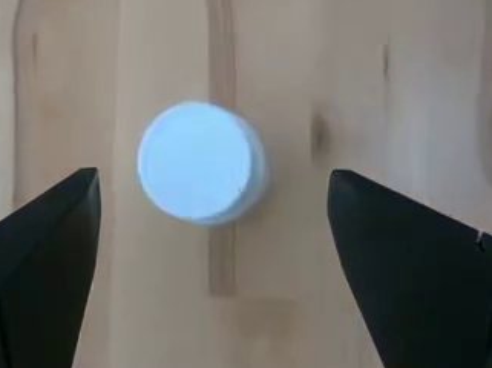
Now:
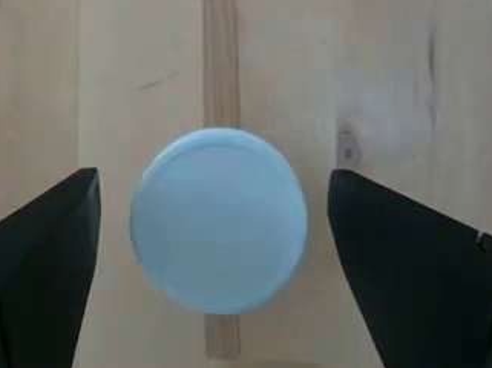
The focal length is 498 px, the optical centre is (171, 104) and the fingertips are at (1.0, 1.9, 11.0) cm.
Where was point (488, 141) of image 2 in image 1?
[431, 128]
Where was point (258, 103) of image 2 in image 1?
[250, 103]
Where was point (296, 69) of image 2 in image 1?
[280, 77]
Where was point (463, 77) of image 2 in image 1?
[411, 77]
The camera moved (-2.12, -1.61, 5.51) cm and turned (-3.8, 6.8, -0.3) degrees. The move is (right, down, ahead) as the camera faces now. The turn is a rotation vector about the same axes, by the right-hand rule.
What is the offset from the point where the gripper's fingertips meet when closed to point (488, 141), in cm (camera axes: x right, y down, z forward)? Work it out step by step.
Match in image 1: (431, 128)
Lens distortion: small
With the camera's turn undone = (431, 128) rotated by (3.8, -6.8, 0.3) degrees = (360, 96)
Disparity in x = 360 − 488 = -128 px
Pixels from centre = 360 − 171 = 189 px
Depth = (focal length × move right − pixels from centre × move ahead) / disparity = (498 × (-2.12) − 189 × 5.51) / (-128) = (-1055.76 − 1041.39) / (-128) = -2097.15 / (-128) = 16.4 cm
Right of the camera ≈ 10.6 cm
Down from the camera ≈ 1.2 cm
From the fingertips = (right, down, depth) − fingertips = (10.6, 1.2, 16.4) − (1.0, 1.9, 11.0) = (9.6, -0.7, 5.4) cm
Between the fingers? no
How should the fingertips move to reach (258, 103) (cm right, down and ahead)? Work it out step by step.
Match in image 1: (250, 103)
Lens distortion: small
With the camera's turn undone = (250, 103) rotated by (3.8, -6.8, 0.3) degrees = (190, 70)
Disparity in x = 190 − 258 = -68 px
Pixels from centre = 190 − 171 = 19 px
Depth = (focal length × move right − pixels from centre × move ahead) / disparity = (498 × (-2.12) − 19 × 5.51) / (-68) = (-1055.76 − 104.69) / (-68) = -1160.45 / (-68) = 17.1 cm
Right of the camera = (x − centre x) × depth / focal length = (258 − 171) × 17.1 / 498 = 3.0 cm
Down from the camera = (y − centre y) × depth / focal length = (103 − 104) × 17.1 / 498 = 0.0 cm
From the fingertips = (right, down, depth) − fingertips = (3.0, 0.0, 17.1) − (1.0, 1.9, 11.0) = (2.0, -1.9, 6.1) cm
Between the fingers? no
